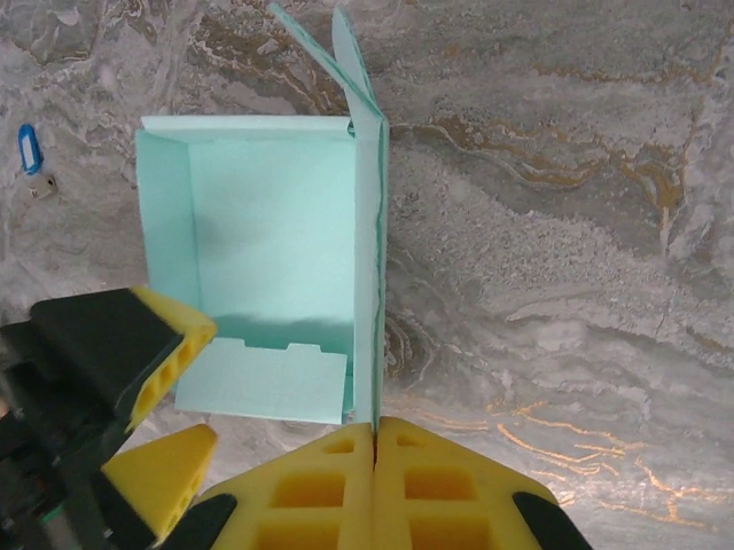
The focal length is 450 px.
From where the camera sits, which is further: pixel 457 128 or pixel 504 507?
pixel 457 128

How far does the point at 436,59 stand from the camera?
0.796 feet

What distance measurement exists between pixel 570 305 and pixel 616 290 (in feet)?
0.072

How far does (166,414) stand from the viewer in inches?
14.34

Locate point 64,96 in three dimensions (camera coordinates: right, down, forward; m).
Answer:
(-0.261, -0.154, 0.381)

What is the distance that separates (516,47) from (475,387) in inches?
7.14

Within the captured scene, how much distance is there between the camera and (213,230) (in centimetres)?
27.0

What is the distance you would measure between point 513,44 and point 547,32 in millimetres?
16

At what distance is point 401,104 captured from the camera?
25.3 centimetres

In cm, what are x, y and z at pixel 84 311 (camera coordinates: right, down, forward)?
(-11.1, 1.4, 17.3)

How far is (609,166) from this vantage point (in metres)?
0.213

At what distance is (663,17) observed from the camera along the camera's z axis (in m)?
0.198

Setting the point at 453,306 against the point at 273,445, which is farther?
the point at 273,445

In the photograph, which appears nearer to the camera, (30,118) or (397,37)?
(397,37)

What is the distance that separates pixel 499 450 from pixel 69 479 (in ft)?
0.665

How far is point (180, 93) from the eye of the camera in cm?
32.4

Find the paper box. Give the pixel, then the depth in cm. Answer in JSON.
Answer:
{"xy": [270, 225], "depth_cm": 26.4}

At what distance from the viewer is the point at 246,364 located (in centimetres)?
25.7
